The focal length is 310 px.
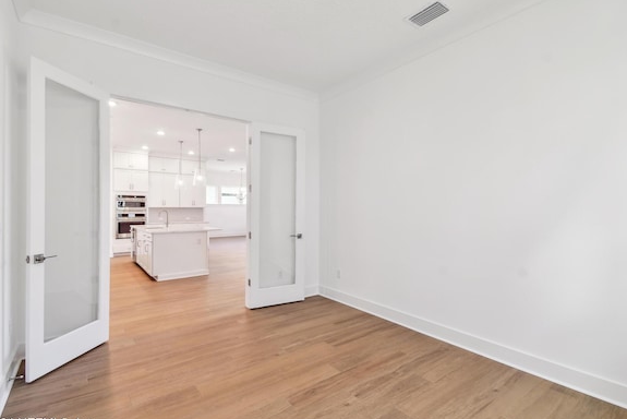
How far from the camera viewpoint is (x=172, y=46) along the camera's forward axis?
341 centimetres

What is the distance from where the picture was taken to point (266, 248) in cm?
439

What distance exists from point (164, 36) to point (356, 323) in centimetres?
373

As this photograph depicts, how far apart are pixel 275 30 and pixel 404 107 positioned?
163 centimetres

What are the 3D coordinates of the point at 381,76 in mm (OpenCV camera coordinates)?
(853, -1660, 3856)

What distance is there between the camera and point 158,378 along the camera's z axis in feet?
8.10

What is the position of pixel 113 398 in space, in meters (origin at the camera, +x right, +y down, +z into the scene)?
(-1.39, 1.32, 2.19)

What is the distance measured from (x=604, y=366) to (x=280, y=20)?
3835mm

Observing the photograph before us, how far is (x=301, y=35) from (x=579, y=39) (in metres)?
2.36

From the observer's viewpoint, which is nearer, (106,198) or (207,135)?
(106,198)

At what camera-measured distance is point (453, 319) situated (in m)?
3.07

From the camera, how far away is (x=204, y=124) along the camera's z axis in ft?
20.4

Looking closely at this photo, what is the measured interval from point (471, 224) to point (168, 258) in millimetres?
5228

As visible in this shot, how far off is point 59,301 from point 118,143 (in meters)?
6.28

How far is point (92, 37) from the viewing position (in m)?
3.11

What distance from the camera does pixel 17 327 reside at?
2758 mm

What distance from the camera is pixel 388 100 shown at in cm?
376

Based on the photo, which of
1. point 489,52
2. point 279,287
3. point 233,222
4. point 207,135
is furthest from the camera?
point 233,222

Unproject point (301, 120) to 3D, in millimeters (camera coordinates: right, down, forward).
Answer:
(-175, -1347, 4699)

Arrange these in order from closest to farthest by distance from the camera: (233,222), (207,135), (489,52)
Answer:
(489,52), (207,135), (233,222)

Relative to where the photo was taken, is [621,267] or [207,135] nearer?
[621,267]

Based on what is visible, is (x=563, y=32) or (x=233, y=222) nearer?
(x=563, y=32)

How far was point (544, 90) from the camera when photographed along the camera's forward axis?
96.4 inches
